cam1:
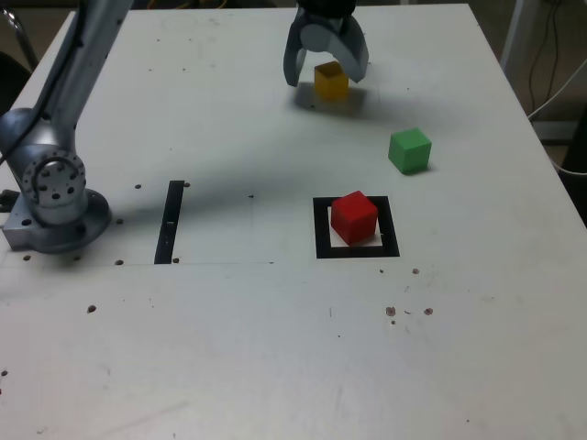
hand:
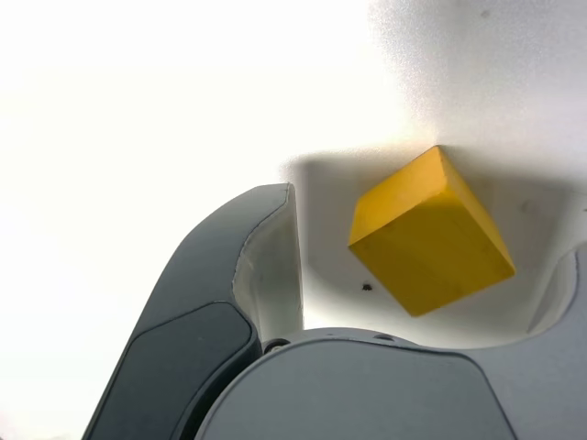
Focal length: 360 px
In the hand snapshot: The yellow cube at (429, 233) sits 116 millimetres from the camera.
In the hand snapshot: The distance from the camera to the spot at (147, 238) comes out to 206 millimetres.
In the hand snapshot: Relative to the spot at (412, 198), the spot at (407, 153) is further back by 26 millimetres.
